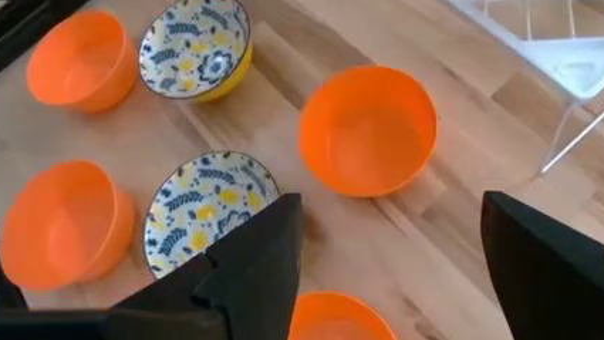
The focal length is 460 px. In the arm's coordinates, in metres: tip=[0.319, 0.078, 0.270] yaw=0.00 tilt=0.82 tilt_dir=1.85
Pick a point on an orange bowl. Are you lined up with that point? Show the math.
Orange bowl: pixel (338, 337)
Where the gripper would land, going straight down: (472, 299)
Error right in the image ≈ -0.105 m
Error up in the image ≈ -0.028 m
Image right, in the arm's axes = (cos(yaw), sin(yaw)) = (cos(0.00), sin(0.00)) = (1.000, 0.000)
Image up, in the arm's axes = (-sin(yaw), cos(yaw)) = (0.000, 1.000)
Move = error right × image right + error up × image up = -0.105 × (1.000, 0.000) + (-0.028) × (0.000, 1.000) = (-0.105, -0.028) m
Target = tip + move = (0.319, 0.078) + (-0.105, -0.028) = (0.214, 0.050) m
Distance to move = √((-0.105)² + (-0.028)²) = 0.109 m
Lined up (within 0.02 m)? 0.109 ≥ 0.02, so no
